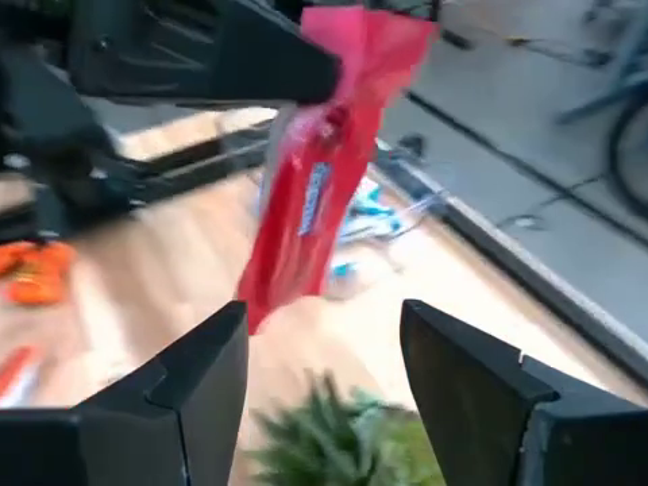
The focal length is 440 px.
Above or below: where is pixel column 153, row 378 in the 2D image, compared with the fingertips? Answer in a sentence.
Pixel column 153, row 378 appears below the fingertips in the 2D image.
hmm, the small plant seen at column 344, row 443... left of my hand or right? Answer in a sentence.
The small plant seen at column 344, row 443 is positioned to the gripper's right.
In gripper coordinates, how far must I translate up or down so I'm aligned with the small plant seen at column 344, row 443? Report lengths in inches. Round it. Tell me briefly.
It's 6 inches down.
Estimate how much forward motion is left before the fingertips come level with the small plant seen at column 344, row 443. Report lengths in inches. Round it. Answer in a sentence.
In the gripper's forward direction, the gap from the tips to the small plant seen at column 344, row 443 measures 4 inches.
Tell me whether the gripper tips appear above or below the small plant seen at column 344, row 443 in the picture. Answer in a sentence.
The gripper tips appear above the small plant seen at column 344, row 443 in the picture.
